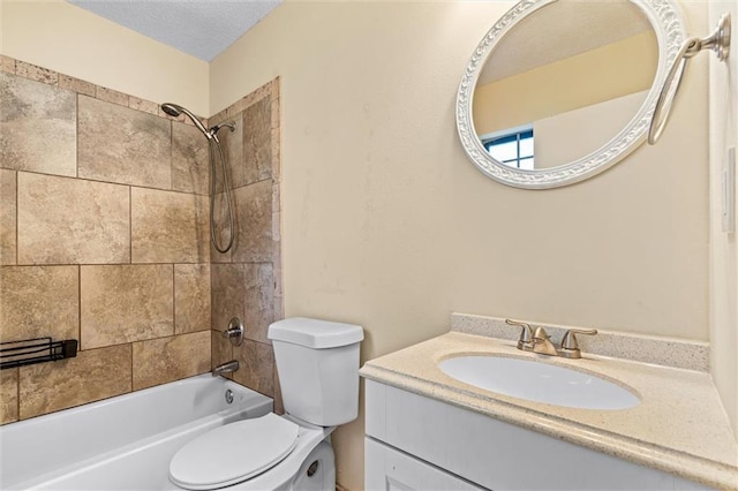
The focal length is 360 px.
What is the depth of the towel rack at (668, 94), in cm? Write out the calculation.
Edges: (728, 14), (649, 144)
Actual span ≈ 29.5 cm
Span in the image = √((728 − 649)² + (144 − 14)²) = 152 px
Distance from the camera = focal length × actual span / span in the image = 360 × 29.5 / 152 = 69.9 cm
